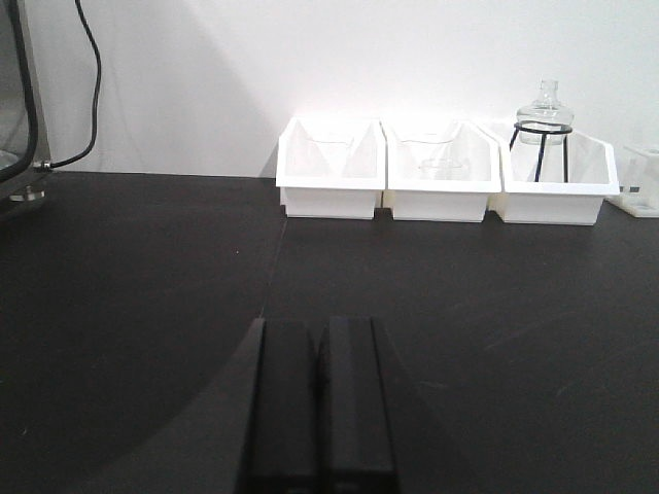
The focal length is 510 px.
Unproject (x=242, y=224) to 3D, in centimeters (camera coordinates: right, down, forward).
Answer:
(-10.4, -0.1, 70.7)

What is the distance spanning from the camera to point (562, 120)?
2.415 feet

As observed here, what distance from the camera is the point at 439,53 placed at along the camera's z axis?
2.765 feet

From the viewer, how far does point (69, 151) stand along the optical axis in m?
0.92

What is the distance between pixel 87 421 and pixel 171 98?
0.64m

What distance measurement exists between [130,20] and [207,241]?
1.413ft

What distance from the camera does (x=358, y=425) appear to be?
0.265 ft

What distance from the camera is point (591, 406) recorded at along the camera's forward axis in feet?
1.26

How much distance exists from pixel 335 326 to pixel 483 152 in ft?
2.23

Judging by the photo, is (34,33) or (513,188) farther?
(34,33)

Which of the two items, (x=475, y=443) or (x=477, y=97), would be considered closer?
(x=475, y=443)

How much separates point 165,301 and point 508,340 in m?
0.33

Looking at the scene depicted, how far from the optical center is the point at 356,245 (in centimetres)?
64.9

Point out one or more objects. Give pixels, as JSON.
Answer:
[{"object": "black ring stand", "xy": [544, 129]}]

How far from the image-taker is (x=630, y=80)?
85.0 centimetres

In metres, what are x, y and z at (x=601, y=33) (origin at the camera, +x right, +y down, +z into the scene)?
(0.455, -0.308, 0.823)

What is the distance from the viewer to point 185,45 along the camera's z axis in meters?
0.85

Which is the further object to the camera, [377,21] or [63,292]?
[377,21]
